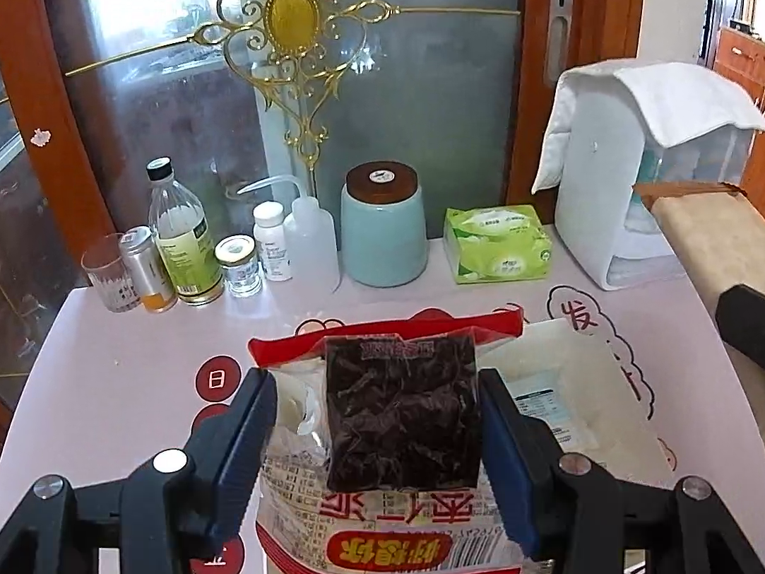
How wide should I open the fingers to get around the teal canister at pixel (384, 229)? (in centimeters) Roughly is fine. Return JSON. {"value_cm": 10}
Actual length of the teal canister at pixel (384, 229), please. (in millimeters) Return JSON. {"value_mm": 158}
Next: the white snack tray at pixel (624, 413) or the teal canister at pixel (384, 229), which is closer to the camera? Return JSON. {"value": "white snack tray"}
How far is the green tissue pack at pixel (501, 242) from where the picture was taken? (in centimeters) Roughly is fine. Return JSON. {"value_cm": 52}
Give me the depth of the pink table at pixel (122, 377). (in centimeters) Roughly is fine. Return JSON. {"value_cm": 45}
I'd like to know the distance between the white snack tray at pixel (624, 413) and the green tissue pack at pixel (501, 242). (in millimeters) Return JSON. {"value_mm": 262}
